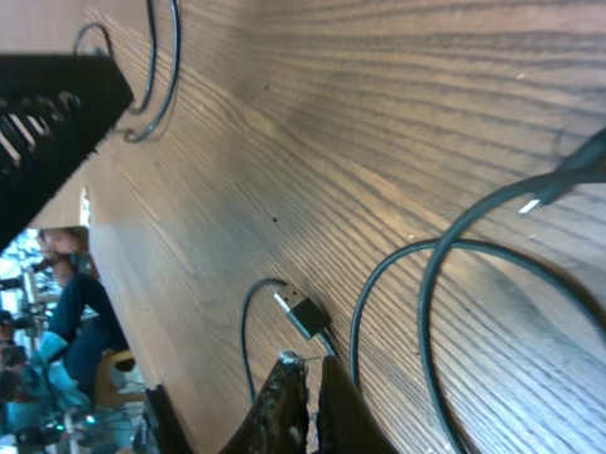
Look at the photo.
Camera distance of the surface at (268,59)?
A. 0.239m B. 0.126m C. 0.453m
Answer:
A
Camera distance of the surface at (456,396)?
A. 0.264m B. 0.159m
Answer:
B
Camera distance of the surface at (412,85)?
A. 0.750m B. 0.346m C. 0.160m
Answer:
C
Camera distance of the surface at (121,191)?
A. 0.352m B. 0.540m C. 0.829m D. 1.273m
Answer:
B
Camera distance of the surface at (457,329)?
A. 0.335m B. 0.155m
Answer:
B
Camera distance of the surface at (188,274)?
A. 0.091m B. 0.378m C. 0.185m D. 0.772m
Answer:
B
